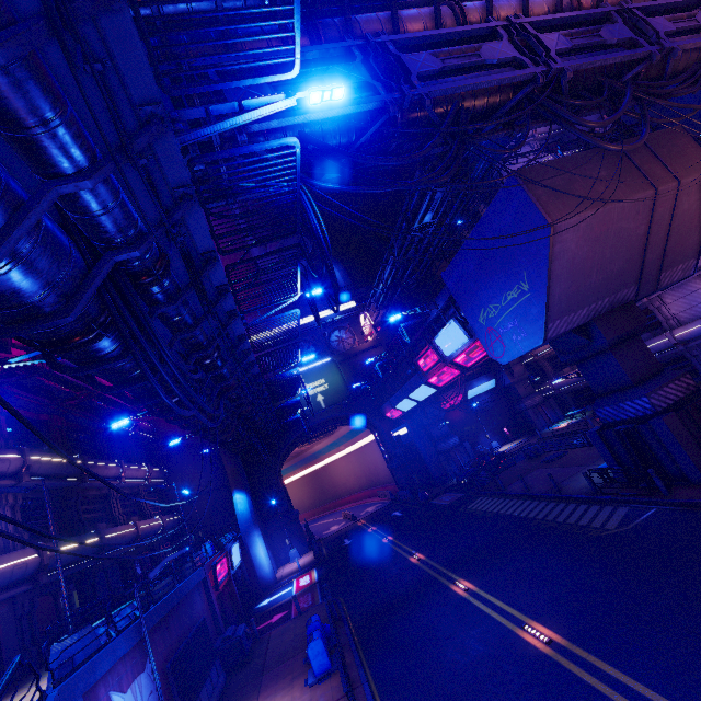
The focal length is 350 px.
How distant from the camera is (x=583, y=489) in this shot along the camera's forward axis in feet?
60.5

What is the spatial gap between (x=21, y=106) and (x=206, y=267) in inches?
179

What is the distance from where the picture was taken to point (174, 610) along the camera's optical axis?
50.0 ft

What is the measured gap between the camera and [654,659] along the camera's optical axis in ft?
25.3

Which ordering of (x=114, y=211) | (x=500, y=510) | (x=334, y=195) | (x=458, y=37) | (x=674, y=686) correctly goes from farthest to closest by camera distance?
1. (x=334, y=195)
2. (x=500, y=510)
3. (x=458, y=37)
4. (x=674, y=686)
5. (x=114, y=211)

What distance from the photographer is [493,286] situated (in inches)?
656

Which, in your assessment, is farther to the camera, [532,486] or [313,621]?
[532,486]

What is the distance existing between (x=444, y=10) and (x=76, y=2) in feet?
39.1

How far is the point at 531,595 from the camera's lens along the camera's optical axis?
12016 mm

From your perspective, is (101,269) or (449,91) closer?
(101,269)

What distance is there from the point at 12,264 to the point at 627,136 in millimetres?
49739

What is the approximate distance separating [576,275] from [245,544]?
102ft

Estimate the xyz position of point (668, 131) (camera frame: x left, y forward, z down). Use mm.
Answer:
(-14461, 15930, -9931)

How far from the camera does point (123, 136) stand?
4.02 metres

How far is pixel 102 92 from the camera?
3746 mm

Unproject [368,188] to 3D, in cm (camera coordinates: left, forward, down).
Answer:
(-46, 883, -407)

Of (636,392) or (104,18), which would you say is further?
(636,392)

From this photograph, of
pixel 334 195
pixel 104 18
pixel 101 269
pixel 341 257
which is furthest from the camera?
pixel 334 195

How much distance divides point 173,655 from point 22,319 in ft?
49.8

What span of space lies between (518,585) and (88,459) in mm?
25223

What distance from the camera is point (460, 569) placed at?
1648 centimetres

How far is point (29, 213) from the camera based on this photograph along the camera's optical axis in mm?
4340

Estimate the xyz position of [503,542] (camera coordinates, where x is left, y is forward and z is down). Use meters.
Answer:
(-7.46, 17.11, 9.38)
